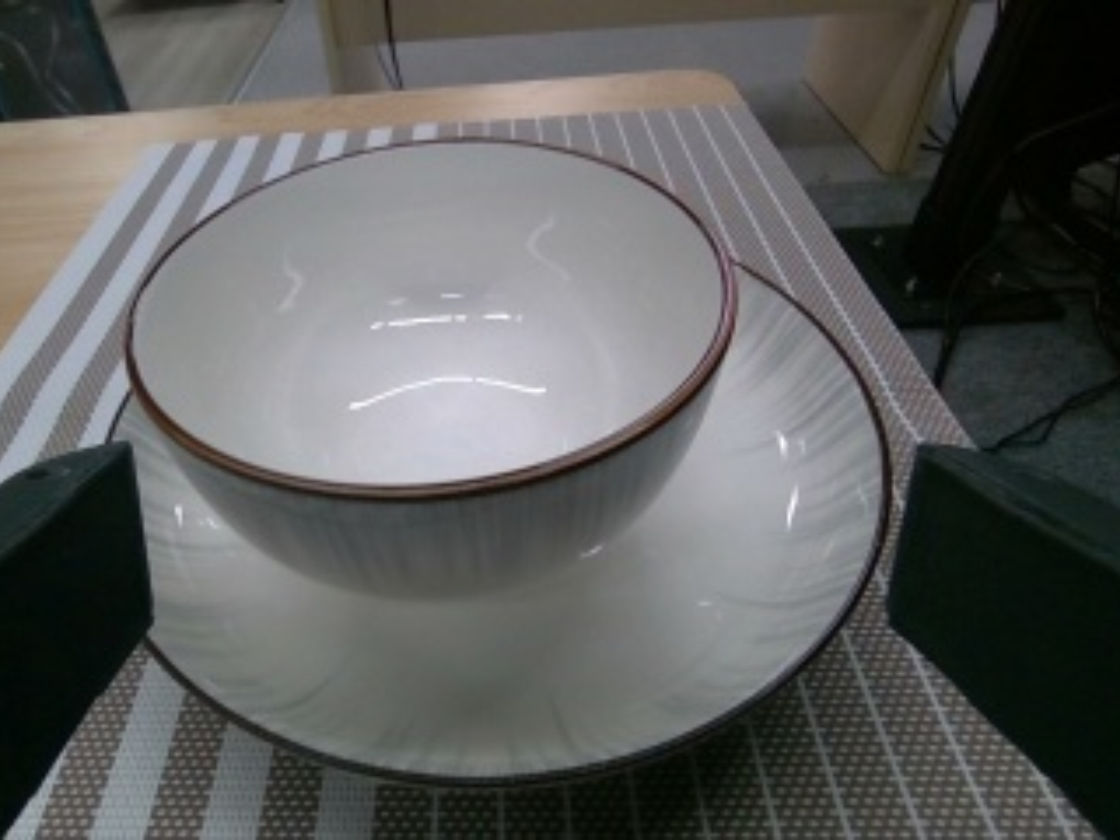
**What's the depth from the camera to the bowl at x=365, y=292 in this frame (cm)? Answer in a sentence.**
The distance between the lens and the bowl at x=365, y=292 is 19.9 cm.

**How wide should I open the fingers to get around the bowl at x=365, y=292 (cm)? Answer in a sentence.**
From the image, the width of the bowl at x=365, y=292 is estimated at 10.3 cm.

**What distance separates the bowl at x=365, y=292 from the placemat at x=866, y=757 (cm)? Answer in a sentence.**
Measured in 3D, the distance from the bowl at x=365, y=292 to the placemat at x=866, y=757 is 15.3 cm.

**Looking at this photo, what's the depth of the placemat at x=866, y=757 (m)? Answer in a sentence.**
The distance from the camera to the placemat at x=866, y=757 is 0.149 m.

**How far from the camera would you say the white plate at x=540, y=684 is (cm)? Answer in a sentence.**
Relative to the camera, the white plate at x=540, y=684 sits at a depth of 15.8 cm.

